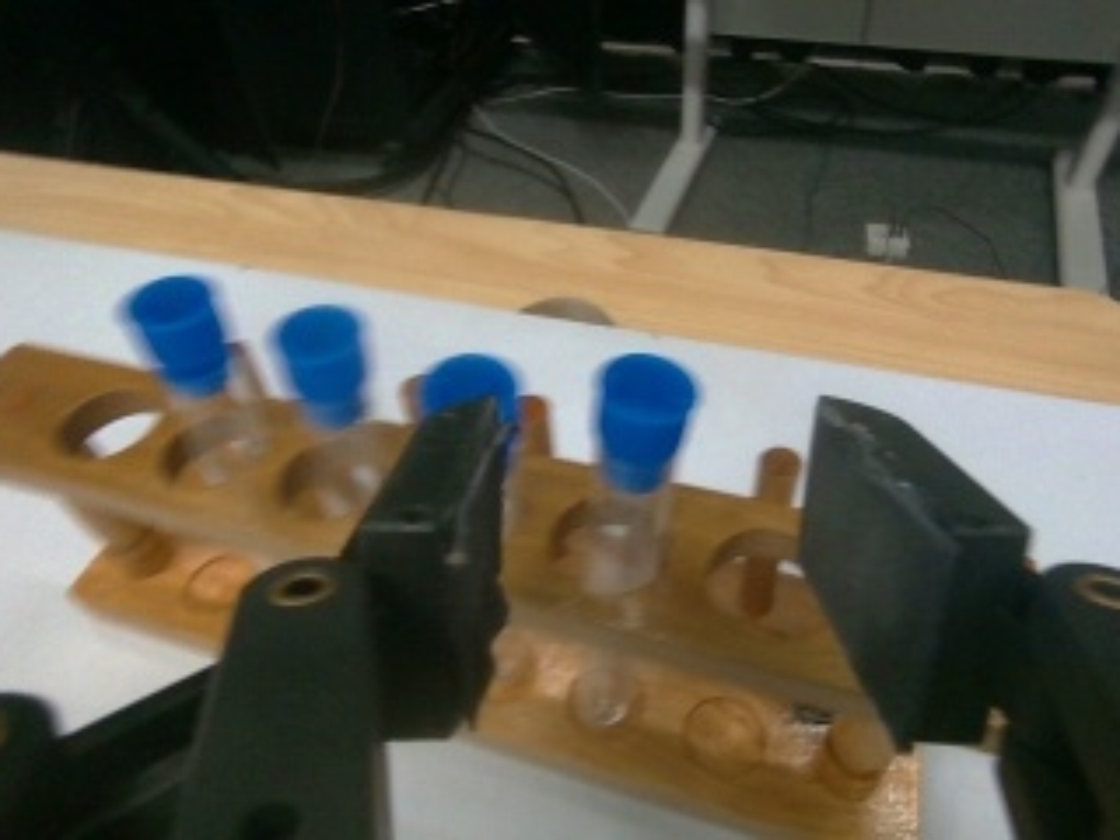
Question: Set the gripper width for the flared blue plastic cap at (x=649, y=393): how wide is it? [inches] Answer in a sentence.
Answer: The estimated width of the flared blue plastic cap at (x=649, y=393) is 0.5 in.

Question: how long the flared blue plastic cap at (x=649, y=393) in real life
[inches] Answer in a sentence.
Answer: Measured end to end, the flared blue plastic cap at (x=649, y=393) is approximately 0.9 in.

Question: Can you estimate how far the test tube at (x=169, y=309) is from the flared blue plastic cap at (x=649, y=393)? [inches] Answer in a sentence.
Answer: The Euclidean distance from the flared blue plastic cap at (x=649, y=393) to the test tube at (x=169, y=309) measures 3.4 in.

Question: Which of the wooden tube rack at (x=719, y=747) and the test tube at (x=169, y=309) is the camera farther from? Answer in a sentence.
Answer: Looking at the wooden tube rack at (x=719, y=747) and the test tube at (x=169, y=309), the one further back is the wooden tube rack.

